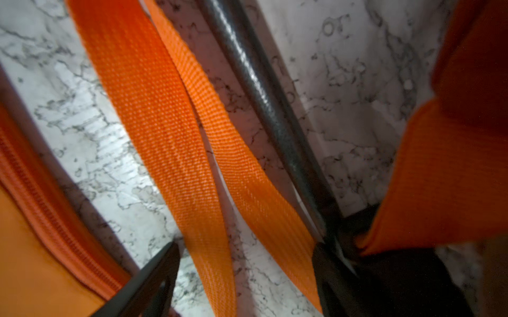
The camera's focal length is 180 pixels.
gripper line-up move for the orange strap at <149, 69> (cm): 3.9 to the left, then 8.4 up
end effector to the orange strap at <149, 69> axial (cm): 1.3
